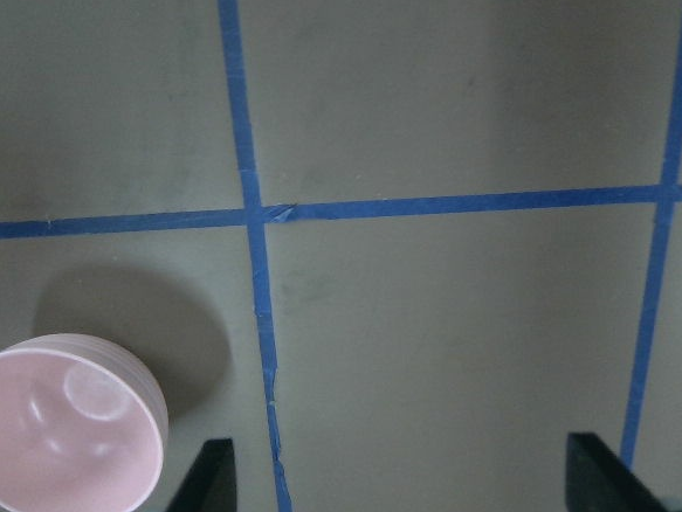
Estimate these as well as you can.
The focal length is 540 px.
depth to the spot at pixel column 248, row 62 ... 28.2 centimetres
the spot at pixel column 373, row 240 range from camera ... 31.3 centimetres
distance camera to the spot at pixel column 480, row 101 ... 28.5 centimetres
